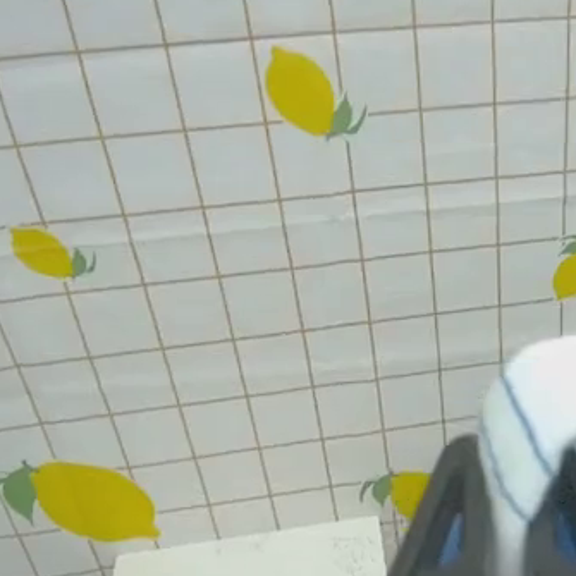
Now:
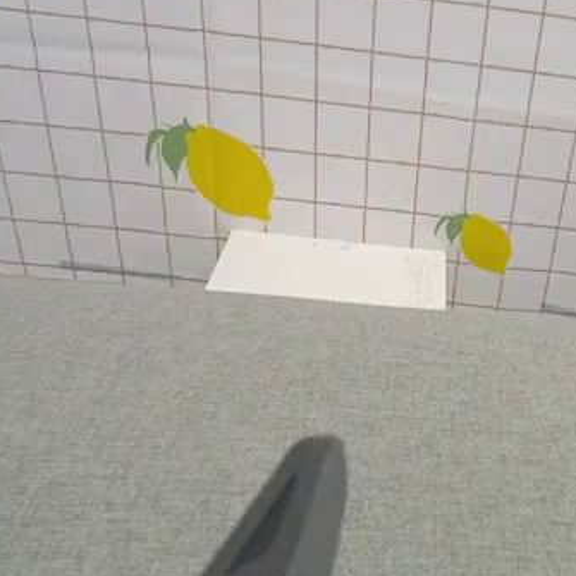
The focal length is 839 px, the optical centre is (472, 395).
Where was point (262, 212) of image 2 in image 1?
[147, 530]
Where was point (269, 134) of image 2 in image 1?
[131, 452]
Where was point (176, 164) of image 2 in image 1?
[27, 508]
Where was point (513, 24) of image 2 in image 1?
[397, 271]
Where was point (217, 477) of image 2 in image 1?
out of view
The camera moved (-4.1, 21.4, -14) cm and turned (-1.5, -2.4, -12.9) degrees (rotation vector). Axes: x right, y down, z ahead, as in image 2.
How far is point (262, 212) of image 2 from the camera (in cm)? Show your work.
Match in image 1: (147, 530)
Lens distortion: small
With the camera's turn undone = (147, 530) rotated by (1.5, 2.4, 12.9) degrees = (168, 435)
Shift in y = 435 - 212 = 223 px
Pixels from centre = 435 - 395 = 40 px
Depth = (focal length · move down - pixels from centre · move ahead) / shift = (839 · 21.4 - 40 · (-14)) / 223 = (17954.6 - (-560)) / 223 = 18514.6 / 223 = 83.0 cm
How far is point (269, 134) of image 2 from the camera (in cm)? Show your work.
Match in image 1: (131, 452)
Lens distortion: small
With the camera's turn undone = (131, 452) rotated by (1.5, 2.4, 12.9) degrees = (170, 357)
Shift in y = 357 - 134 = 223 px
Pixels from centre = 357 - 395 = -38 px
Depth = (focal length · move down - pixels from centre · move ahead) / shift = (839 · 21.4 - (-38) · (-14)) / 223 = (17954.6 - 532) / 223 = 17422.6 / 223 = 78.1 cm
